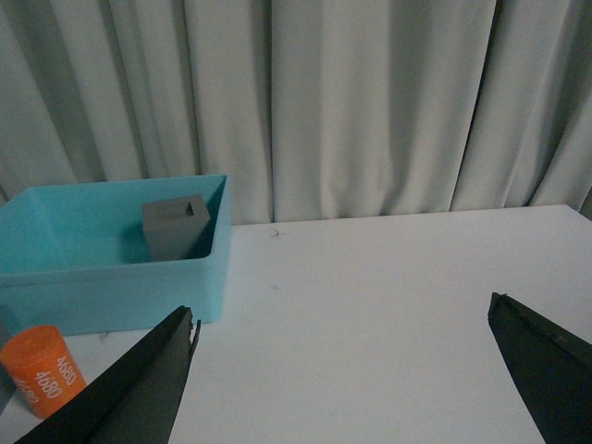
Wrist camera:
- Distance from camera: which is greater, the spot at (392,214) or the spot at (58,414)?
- the spot at (392,214)
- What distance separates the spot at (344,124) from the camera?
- The depth is 22.1 inches.
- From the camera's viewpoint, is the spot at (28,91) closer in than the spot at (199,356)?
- nope
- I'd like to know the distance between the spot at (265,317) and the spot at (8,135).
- I'd say 18.3 inches.
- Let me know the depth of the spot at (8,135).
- About 21.2 inches.
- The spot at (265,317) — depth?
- 18.2 inches from the camera.
